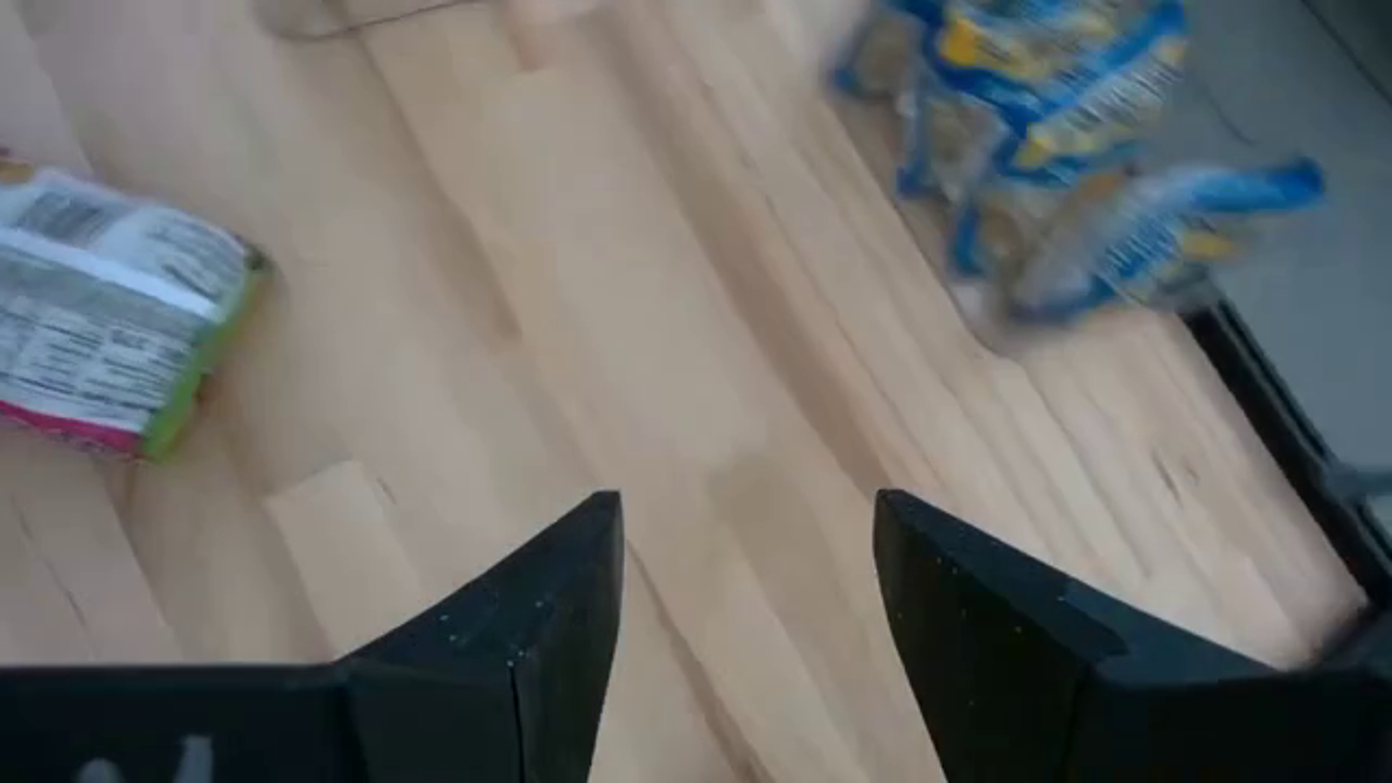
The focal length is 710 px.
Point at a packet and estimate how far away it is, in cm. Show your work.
Pixel: (127, 279)
Opposite edges: (60, 436), (138, 200)
Apparent size = √((138 - 60)² + (436 - 200)²) = 249 px
Actual size ≈ 10.0 cm
Depth = focal length · actual size / apparent size = 710 · 10.0 / 249 = 28.5 cm
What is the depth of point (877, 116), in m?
0.44
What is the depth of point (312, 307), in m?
0.33
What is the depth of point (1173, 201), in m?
0.36
